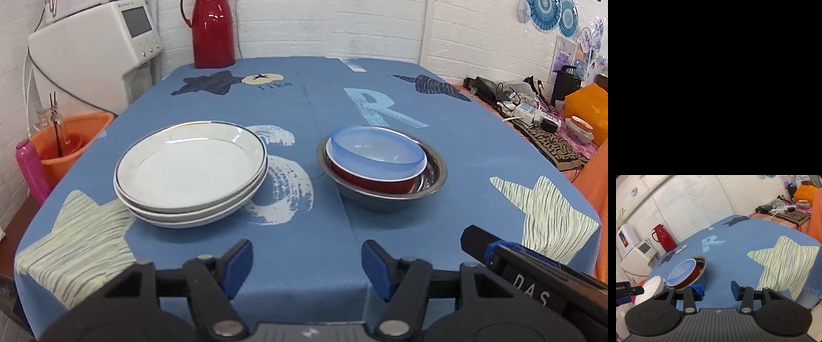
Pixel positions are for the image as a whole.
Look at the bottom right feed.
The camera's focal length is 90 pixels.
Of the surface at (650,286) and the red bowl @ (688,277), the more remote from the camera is the surface at (650,286).
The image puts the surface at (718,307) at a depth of 17.9 cm.
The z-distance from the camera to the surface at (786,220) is 50.7 cm.
